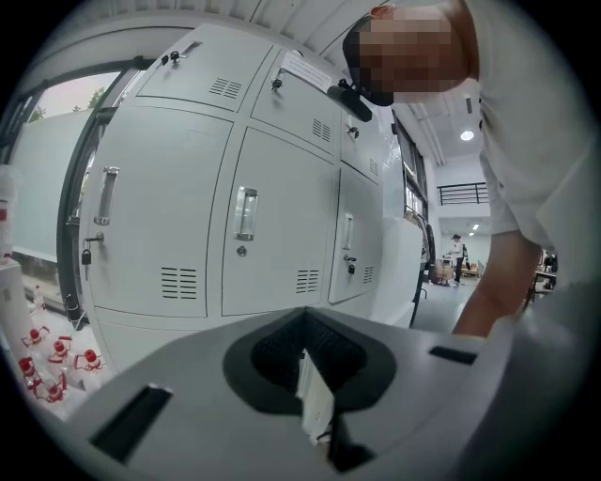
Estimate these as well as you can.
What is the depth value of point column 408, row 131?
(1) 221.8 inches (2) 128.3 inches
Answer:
2
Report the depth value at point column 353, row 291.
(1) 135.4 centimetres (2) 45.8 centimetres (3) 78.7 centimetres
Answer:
2
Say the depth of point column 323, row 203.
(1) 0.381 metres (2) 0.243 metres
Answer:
1
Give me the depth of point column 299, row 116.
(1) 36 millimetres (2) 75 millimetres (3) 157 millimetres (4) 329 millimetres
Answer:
4
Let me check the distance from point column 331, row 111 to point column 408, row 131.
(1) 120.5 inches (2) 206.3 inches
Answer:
2
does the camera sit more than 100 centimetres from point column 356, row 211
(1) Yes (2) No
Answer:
2
